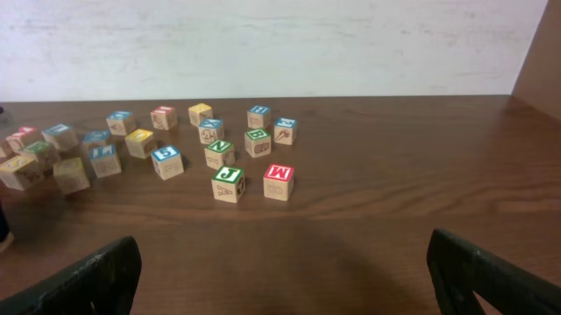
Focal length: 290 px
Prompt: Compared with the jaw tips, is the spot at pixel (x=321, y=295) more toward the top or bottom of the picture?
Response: The spot at pixel (x=321, y=295) is closer to the bottom edge than the jaw tips.

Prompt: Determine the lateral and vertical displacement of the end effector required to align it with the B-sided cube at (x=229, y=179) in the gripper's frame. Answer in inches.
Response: Move the gripper 2.2 inches to the left and 3.5 inches down.

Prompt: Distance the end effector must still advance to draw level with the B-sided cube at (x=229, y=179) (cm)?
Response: 21.4 centimetres.

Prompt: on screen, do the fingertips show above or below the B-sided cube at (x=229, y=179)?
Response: The fingertips appear below the B-sided cube at (x=229, y=179) in the frame.

